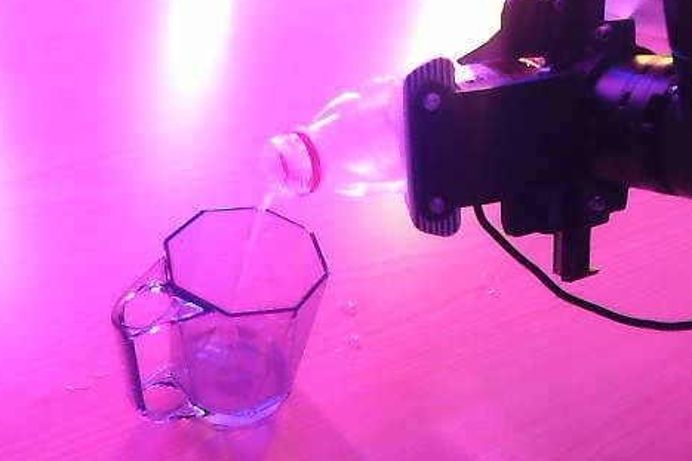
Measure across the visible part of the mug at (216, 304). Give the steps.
Real size ≈ 12.3 cm
Edge pixels: (179, 417), (249, 208)
Size in pixels = √((249 - 179)² + (417 - 208)²) = 220 px
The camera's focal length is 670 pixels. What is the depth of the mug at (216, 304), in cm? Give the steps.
Depth = focal length · real size / size in pixels = 670 · 12.3 / 220 = 37.5 cm
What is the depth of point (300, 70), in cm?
70.4
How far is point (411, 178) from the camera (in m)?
0.265
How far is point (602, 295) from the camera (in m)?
0.501
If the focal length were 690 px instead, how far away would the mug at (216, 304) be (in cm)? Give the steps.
Depth = focal length · real size / size in pixels = 690 · 12.3 / 220 = 38.6 cm
